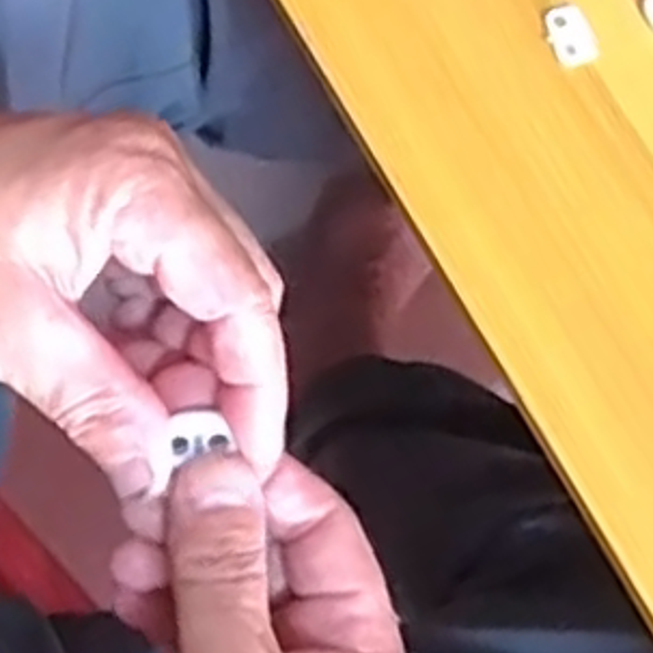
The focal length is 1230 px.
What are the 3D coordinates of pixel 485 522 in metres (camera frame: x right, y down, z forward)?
(0.067, 0.082, 0.527)

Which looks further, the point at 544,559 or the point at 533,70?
the point at 544,559

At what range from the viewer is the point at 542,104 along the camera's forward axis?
388 millimetres

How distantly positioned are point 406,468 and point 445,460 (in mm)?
21

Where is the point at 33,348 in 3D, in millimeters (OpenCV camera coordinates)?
(-72, 5, 299)

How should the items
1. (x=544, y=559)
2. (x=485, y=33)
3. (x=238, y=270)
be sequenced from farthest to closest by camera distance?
(x=544, y=559) → (x=485, y=33) → (x=238, y=270)

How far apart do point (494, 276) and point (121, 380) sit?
0.141 metres

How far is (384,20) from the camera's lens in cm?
38.6

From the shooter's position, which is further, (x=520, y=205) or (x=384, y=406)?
(x=384, y=406)

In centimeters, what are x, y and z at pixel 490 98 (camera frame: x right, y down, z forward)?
(5.3, -7.3, 38.9)

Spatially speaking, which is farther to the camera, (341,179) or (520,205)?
(341,179)

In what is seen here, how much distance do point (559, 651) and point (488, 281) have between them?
0.134 meters

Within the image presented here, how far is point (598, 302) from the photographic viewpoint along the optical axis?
0.392 metres

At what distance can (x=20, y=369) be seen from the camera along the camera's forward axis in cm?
30.2

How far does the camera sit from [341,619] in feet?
1.074

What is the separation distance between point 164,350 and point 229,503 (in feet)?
0.167

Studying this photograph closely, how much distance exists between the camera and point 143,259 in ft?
0.991

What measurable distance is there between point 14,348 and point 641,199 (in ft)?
0.665

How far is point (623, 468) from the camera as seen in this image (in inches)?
15.18

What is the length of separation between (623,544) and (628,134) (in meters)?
0.126

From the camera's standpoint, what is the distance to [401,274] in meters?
0.820

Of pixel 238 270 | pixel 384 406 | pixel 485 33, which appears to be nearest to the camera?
pixel 238 270

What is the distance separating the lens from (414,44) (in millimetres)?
387
